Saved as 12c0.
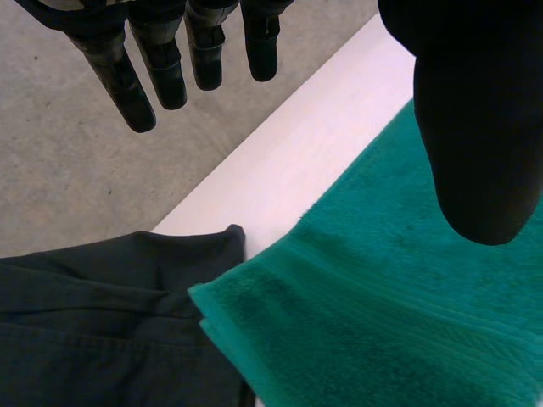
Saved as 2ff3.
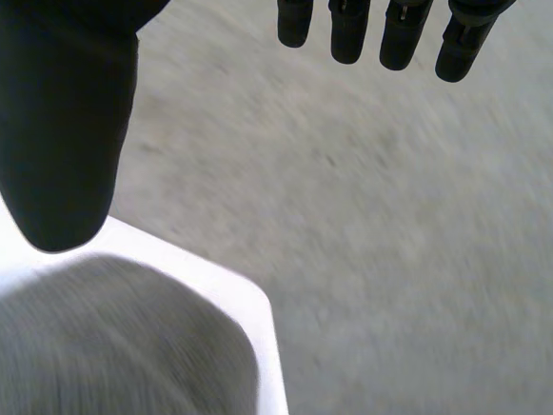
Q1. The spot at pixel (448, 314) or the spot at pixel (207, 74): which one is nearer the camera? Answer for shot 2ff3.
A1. the spot at pixel (207, 74)

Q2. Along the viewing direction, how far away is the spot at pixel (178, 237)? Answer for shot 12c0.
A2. 0.324 metres

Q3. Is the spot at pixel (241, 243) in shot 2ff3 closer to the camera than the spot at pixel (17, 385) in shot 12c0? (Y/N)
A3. N

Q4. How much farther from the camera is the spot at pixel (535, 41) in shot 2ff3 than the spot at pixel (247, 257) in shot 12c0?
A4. 0.180 metres

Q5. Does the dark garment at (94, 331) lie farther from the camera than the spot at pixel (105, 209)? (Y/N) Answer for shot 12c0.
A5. N

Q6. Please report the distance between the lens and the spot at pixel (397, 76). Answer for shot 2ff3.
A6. 0.509 metres

